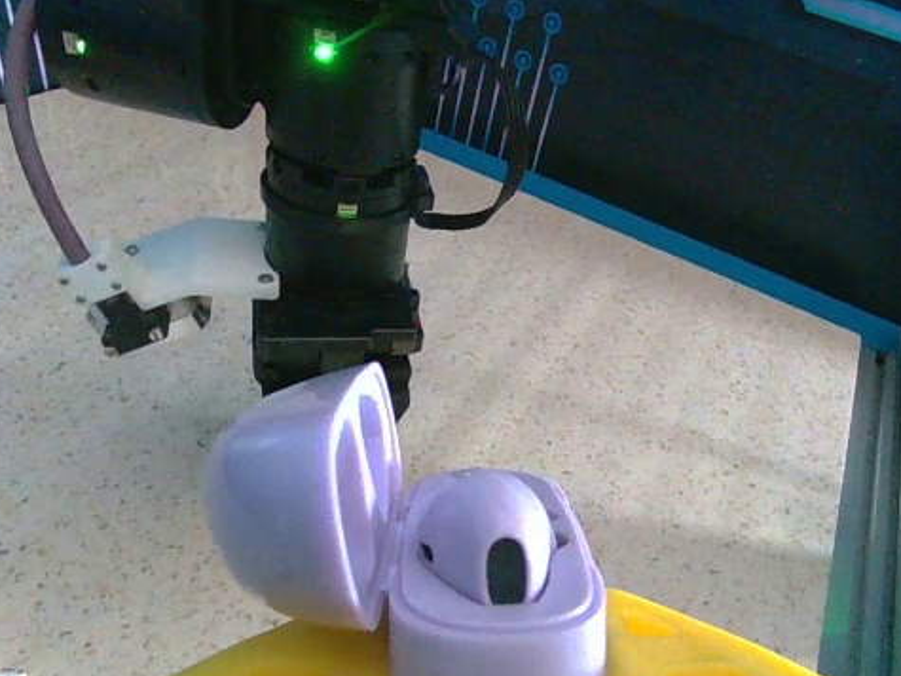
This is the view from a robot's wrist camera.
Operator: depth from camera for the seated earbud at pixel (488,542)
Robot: About 0.06 m.
